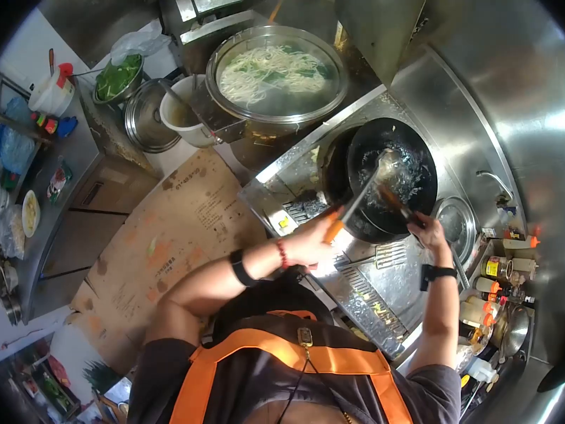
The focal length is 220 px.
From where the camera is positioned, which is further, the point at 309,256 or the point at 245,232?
the point at 245,232

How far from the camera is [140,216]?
1.344 meters

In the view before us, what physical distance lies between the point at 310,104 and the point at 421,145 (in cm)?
44.1

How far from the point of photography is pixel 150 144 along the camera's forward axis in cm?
118.0

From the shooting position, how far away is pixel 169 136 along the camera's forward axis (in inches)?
51.34

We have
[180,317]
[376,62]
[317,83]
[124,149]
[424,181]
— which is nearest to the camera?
[180,317]

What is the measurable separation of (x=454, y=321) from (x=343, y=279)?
0.396 m

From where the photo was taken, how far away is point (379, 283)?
699 millimetres

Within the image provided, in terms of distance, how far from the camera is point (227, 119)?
26.13 inches

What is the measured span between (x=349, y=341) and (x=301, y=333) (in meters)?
0.075

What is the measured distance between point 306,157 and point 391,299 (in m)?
0.610

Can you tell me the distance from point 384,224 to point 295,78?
0.680 m

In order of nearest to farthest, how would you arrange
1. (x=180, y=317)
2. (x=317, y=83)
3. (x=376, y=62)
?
(x=180, y=317), (x=376, y=62), (x=317, y=83)

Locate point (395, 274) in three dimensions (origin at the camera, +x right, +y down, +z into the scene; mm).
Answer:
(422, 232, 707)

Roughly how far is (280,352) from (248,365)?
0.043 metres

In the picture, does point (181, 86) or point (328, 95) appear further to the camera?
point (181, 86)

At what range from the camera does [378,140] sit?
0.634 m

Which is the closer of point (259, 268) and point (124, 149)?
point (259, 268)

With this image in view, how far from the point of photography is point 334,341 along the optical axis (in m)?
0.267

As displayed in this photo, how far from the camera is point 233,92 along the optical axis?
76.9 cm

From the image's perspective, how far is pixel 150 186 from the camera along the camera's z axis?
127.5cm

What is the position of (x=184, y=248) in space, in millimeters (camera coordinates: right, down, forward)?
(-667, 243, 1364)

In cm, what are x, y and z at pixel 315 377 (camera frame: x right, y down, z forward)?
(3.6, 18.8, 19.2)
